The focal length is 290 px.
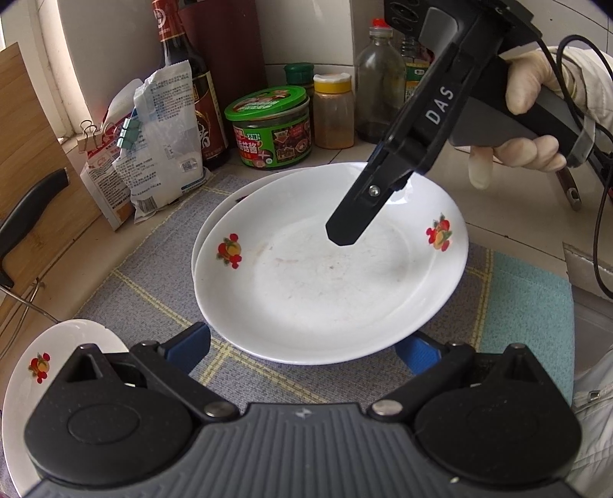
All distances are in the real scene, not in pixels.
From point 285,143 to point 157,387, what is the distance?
29.3 cm

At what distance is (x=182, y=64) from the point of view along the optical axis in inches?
9.32

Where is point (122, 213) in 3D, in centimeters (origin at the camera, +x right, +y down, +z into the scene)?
(-21.6, -5.3, 28.8)

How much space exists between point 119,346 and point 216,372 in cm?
6.9

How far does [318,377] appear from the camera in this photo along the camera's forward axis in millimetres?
167

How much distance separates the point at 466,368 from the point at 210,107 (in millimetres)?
349

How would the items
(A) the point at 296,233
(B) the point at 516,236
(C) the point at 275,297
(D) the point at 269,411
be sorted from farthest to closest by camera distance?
(B) the point at 516,236, (A) the point at 296,233, (C) the point at 275,297, (D) the point at 269,411

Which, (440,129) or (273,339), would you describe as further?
(273,339)

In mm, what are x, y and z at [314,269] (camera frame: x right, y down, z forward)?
(7, 8, 183)

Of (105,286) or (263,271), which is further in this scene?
(105,286)

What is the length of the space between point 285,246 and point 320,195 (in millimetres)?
53

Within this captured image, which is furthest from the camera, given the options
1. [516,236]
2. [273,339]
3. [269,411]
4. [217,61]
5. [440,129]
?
[217,61]

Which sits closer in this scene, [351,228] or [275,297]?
[351,228]

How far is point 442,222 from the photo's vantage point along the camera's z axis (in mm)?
157

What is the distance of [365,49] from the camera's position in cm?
27.8

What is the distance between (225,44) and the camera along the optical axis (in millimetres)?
281

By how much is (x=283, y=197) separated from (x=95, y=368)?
174 mm

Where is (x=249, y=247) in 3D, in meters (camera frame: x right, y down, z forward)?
(-0.037, -0.007, 0.194)

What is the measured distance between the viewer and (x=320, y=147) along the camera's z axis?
36.2cm

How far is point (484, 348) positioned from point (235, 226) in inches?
7.71

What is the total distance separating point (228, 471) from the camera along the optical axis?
0.041m

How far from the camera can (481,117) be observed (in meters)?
0.133

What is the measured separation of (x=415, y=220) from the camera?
17.6cm
